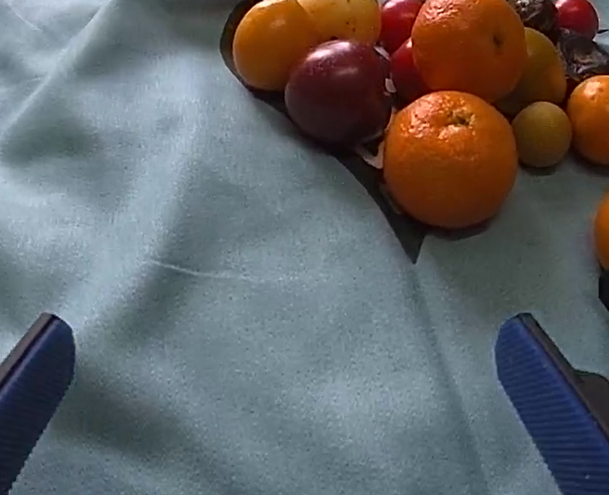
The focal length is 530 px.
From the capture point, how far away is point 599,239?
15.6 cm

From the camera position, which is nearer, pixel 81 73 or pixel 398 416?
pixel 398 416

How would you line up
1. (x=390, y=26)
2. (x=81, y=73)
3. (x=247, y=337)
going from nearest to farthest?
(x=247, y=337)
(x=81, y=73)
(x=390, y=26)

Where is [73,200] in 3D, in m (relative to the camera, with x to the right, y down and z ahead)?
(-0.081, -0.015, 0.172)

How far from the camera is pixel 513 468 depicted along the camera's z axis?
0.417 ft

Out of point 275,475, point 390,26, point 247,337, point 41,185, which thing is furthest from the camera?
point 390,26

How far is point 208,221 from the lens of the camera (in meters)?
0.166

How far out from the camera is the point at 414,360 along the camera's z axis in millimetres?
147

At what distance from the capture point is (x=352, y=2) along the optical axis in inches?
7.95

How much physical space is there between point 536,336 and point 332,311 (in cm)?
6.7

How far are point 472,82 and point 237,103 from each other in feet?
0.302

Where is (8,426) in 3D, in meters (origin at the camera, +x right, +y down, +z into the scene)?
(-0.052, 0.034, 0.080)

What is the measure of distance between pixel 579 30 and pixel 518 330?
0.202 metres

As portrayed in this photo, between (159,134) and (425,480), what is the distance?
14.8 centimetres

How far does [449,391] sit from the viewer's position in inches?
5.56

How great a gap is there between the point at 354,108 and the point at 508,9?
0.067 m

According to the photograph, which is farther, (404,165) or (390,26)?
(390,26)

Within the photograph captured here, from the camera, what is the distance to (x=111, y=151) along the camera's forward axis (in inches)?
7.16

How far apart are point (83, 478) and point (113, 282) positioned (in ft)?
0.194

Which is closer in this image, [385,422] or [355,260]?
[385,422]

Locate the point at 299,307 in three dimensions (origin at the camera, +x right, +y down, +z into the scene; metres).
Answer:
(-0.001, 0.018, 0.155)

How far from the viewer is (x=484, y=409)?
0.453ft

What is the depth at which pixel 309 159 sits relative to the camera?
0.187m
